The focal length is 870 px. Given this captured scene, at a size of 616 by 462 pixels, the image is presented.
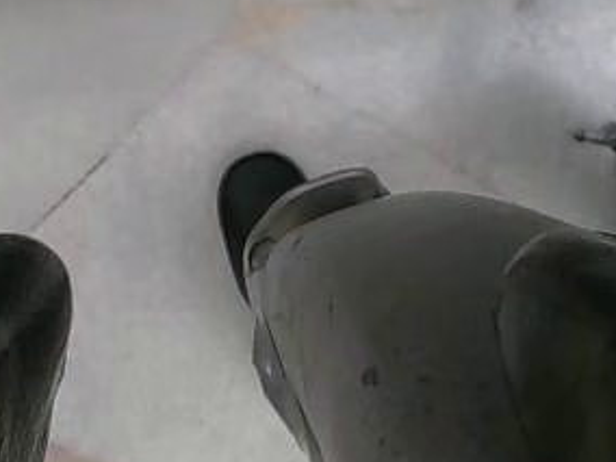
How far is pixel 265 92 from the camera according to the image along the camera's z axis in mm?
584

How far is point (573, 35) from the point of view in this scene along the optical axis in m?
0.602

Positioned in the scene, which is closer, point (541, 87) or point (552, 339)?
point (552, 339)

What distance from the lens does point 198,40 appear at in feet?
1.887

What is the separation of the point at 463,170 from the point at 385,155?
0.179 ft

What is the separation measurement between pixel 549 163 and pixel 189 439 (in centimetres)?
31.4

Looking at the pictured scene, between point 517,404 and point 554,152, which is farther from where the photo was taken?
point 554,152

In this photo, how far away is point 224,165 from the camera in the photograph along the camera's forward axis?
58.7 centimetres

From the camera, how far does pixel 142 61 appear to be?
57.3 centimetres

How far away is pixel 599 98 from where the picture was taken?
1.998 feet

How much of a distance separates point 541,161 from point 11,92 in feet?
1.191

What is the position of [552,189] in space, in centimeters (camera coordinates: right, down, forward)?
(16.6, -2.8, 61.3)

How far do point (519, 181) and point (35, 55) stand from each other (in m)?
0.339

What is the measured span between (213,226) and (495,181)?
0.641 ft

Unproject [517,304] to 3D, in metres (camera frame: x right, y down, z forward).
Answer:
(0.024, 0.008, 0.101)

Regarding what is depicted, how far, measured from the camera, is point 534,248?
103mm

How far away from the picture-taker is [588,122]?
610 mm

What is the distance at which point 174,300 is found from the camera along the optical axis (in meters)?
0.592

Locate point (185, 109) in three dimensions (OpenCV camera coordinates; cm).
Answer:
(-8.3, -8.2, 58.0)

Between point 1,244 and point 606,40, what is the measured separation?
579 millimetres
